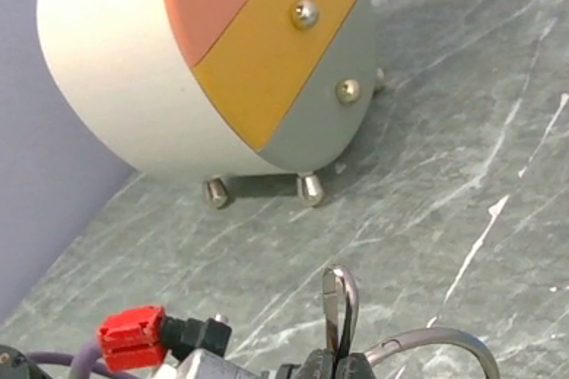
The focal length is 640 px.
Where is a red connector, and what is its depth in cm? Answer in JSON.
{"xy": [127, 335], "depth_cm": 20.8}
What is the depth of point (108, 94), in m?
0.502
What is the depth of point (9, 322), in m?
0.700
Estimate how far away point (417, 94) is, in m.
0.609
